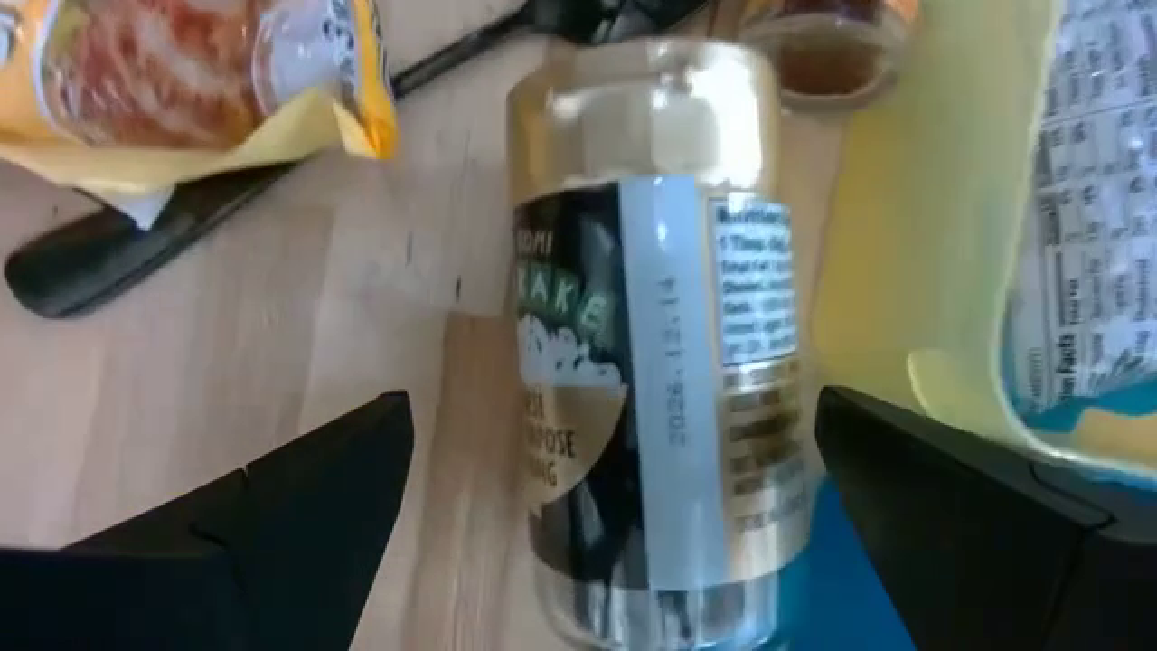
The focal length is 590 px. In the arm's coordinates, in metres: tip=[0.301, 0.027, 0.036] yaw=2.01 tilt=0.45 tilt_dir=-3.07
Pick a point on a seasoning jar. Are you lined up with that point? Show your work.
Seasoning jar: pixel (660, 310)
Going straight down, the gripper lands at: (630, 421)
Offset right in the image ≈ 0.003 m
Offset up in the image ≈ 0.020 m
Image right, in the arm's axes = (cos(yaw), sin(yaw)) = (cos(2.01), sin(2.01)) = (-0.425, 0.905)
Image up, in the arm's axes = (-sin(yaw), cos(yaw)) = (-0.905, -0.425)
Move = offset right * image right + offset up * image up = 0.003 * (-0.425, 0.905) + 0.020 * (-0.905, -0.425) = (-0.019, -0.006) m
Goal = tip + move = (0.301, 0.027) + (-0.019, -0.006) = (0.282, 0.021) m
Length of the move = sqrt((-0.019)^2 + (-0.006)^2) = 0.01992 m
Lined up (within 0.02 m)? 0.01992 < 0.02, so yes
